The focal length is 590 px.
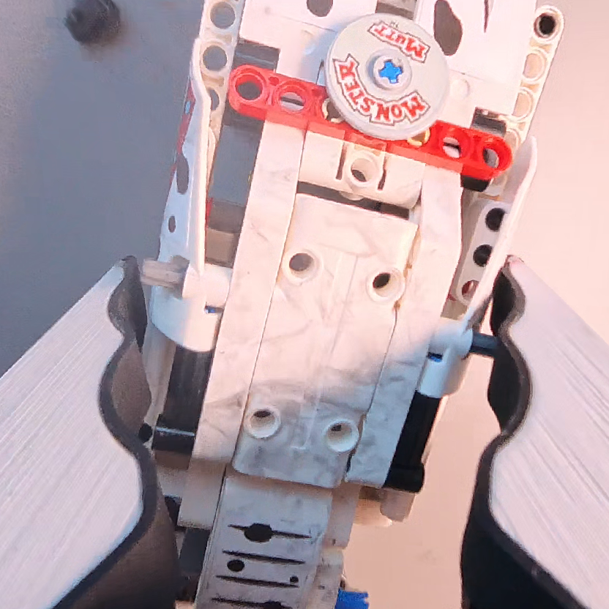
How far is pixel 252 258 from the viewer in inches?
4.22

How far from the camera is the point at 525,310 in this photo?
0.363 ft

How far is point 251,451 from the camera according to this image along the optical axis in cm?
11.4

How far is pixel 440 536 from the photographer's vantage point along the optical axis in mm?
219

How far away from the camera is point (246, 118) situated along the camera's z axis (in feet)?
0.373

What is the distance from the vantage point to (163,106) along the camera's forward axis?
18.4 centimetres

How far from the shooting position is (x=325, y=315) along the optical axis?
110 mm

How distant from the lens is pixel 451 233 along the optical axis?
0.111 meters

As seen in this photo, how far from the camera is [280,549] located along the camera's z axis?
0.123 metres
